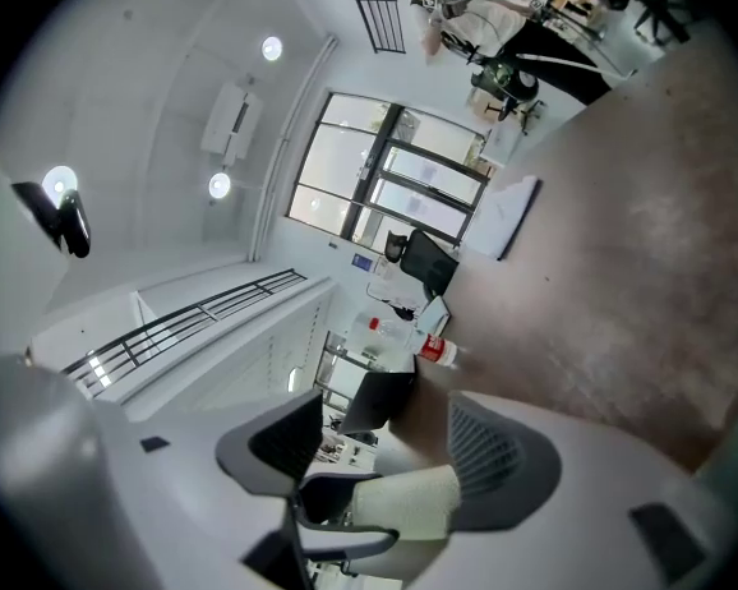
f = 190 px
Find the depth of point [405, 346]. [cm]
Depth: 44.5 cm.
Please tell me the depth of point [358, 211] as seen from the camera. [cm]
I'd estimate 429.6 cm.
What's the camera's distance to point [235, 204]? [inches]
Close to 166.5 in.
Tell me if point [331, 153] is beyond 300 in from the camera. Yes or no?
No.
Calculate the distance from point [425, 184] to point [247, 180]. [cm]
I get 415.7 cm.
